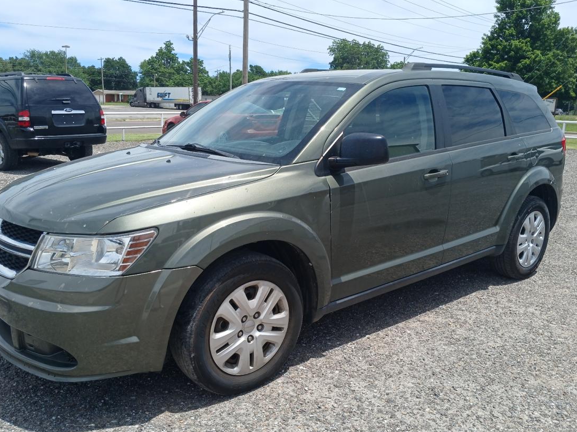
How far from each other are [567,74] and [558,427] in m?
63.6

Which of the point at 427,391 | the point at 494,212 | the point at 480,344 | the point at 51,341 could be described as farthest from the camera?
the point at 494,212

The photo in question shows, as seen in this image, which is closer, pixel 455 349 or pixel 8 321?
pixel 8 321

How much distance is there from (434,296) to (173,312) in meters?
2.73

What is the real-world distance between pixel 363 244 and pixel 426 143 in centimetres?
97

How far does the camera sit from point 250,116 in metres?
3.90

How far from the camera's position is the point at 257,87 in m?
4.30

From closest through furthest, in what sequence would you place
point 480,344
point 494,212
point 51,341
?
point 51,341, point 480,344, point 494,212

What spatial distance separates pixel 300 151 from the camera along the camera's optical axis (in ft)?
10.9

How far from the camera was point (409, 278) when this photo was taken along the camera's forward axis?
13.1 ft

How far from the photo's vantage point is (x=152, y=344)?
8.96 feet

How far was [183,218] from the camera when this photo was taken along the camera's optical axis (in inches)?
107

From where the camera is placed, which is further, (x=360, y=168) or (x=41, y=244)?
(x=360, y=168)

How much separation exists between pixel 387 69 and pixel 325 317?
2.00 metres

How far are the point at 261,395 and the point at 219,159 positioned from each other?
1.42 m

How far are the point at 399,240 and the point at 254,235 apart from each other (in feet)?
4.13

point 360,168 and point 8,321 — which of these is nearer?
point 8,321

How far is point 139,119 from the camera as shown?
35.0 meters

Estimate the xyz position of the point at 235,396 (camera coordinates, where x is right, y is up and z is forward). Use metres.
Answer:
(-0.30, -1.01, 3.09)

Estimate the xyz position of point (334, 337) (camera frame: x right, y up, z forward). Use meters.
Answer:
(0.32, -0.85, 3.88)

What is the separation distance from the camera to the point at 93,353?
2.64 meters

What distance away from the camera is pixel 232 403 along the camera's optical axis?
3022mm

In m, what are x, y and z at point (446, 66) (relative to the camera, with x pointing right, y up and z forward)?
(1.32, 1.26, 4.63)
